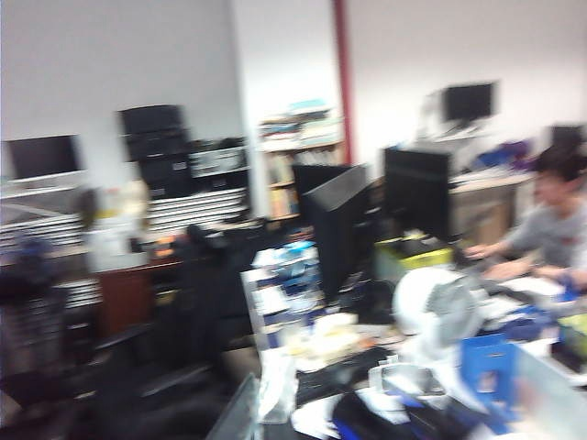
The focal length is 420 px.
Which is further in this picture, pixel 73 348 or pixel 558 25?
pixel 558 25

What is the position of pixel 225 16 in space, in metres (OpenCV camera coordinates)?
(-0.584, -1.607, 3.322)

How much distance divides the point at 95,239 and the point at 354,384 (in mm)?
2250

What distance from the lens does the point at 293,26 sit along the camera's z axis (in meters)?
3.265

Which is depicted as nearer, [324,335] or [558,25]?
[324,335]

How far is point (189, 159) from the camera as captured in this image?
3.380 metres

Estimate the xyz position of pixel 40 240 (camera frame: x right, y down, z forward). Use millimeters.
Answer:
(-1712, 146, 2782)

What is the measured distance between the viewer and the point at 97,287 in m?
2.744

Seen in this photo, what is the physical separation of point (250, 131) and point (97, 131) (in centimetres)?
120.2

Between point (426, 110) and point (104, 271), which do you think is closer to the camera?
point (104, 271)

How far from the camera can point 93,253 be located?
2.802 meters

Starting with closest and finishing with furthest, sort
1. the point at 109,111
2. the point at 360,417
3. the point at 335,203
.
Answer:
the point at 360,417
the point at 335,203
the point at 109,111

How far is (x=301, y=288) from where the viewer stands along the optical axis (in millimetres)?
1925

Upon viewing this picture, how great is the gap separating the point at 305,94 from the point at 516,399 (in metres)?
2.770

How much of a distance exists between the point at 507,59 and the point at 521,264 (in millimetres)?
2681

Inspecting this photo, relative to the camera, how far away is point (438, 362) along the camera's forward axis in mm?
1186

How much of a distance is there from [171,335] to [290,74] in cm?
225.7

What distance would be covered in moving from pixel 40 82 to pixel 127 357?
234.8 centimetres

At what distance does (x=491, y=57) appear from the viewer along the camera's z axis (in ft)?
12.271

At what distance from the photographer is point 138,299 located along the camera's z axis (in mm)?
2795

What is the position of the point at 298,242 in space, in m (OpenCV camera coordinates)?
(-0.002, 0.129, 2.248)

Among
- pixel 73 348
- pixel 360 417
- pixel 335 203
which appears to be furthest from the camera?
pixel 73 348

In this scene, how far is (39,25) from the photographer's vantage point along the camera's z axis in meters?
3.109
